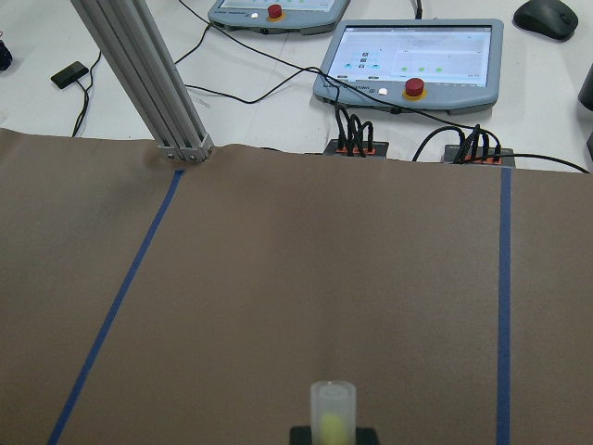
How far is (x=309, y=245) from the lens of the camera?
479mm

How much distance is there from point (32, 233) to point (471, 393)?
549mm

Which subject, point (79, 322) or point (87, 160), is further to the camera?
point (87, 160)

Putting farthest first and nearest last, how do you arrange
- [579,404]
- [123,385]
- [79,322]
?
[79,322]
[123,385]
[579,404]

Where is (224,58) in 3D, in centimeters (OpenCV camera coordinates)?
(-14.9, -33.6, 88.6)

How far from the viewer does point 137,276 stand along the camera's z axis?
0.49 m

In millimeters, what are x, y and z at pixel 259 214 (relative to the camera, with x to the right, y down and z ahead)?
(-44, -8, 513)

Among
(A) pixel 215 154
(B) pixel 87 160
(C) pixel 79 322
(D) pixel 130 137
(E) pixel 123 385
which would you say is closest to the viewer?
(E) pixel 123 385

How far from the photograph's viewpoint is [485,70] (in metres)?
0.68

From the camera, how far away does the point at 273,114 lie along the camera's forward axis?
0.76 metres

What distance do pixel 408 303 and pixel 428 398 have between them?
0.291 ft

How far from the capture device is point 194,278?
0.48 meters

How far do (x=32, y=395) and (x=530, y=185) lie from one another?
1.878 ft

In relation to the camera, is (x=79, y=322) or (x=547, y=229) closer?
(x=547, y=229)

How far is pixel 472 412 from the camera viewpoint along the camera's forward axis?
361 millimetres

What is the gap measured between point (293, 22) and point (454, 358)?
0.72 m

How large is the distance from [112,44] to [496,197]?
17.35 inches

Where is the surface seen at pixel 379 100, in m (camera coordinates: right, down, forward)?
(0.131, -0.190, 0.675)

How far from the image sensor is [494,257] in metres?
0.43

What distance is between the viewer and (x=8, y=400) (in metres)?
0.44

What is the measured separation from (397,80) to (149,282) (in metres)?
0.51

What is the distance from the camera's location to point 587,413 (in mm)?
346

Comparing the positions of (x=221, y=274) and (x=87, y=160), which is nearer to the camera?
(x=221, y=274)
